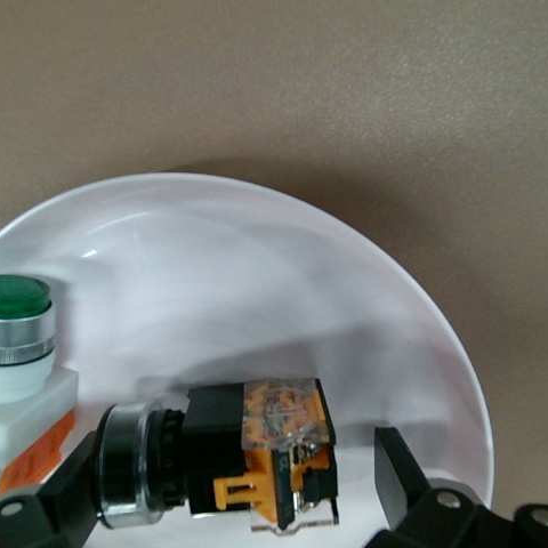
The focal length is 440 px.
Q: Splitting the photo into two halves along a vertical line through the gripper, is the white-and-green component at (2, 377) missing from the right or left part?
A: right
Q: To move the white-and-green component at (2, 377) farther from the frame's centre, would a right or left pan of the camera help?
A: right
